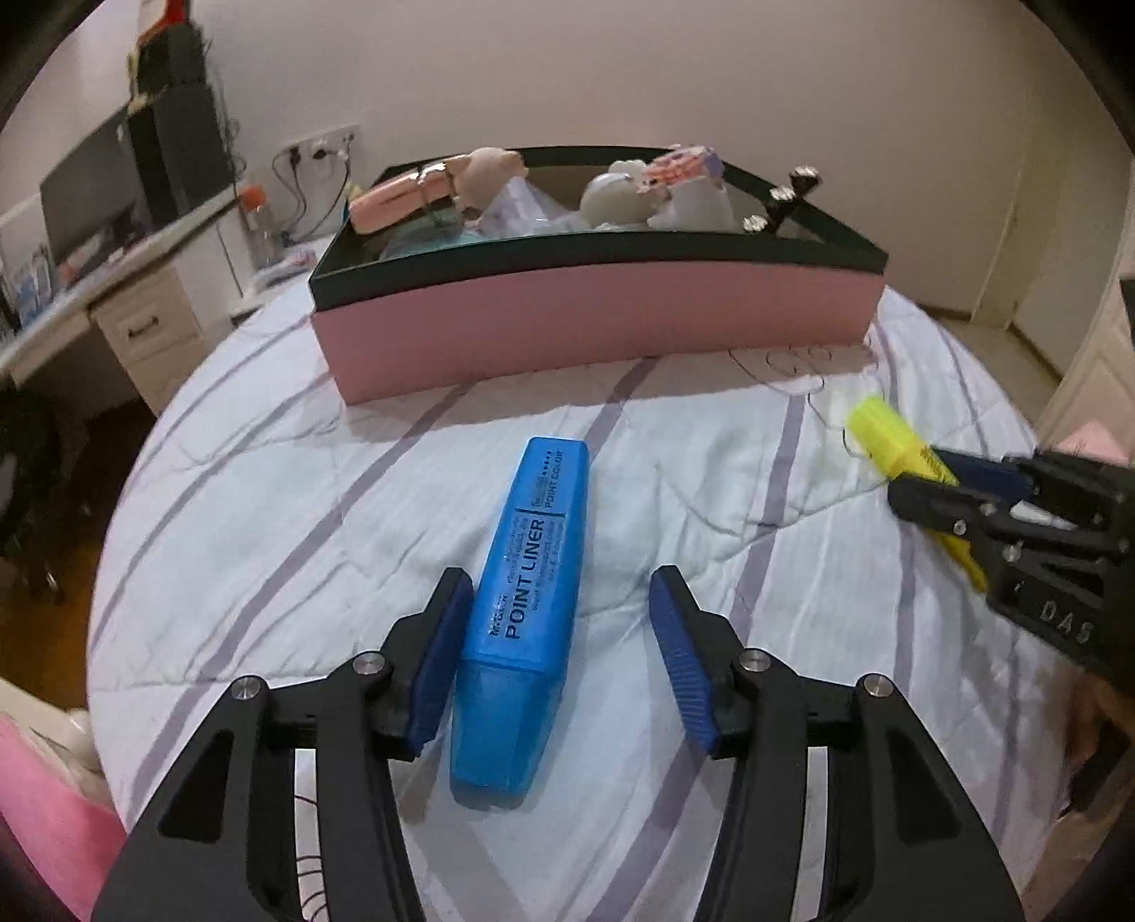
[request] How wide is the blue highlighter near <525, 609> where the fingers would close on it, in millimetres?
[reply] Looks like 25 millimetres.
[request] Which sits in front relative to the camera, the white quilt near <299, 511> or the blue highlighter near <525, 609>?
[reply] The nearer one is the blue highlighter.
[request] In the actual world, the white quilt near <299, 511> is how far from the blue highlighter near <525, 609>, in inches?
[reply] About 3.5 inches, straight-line.
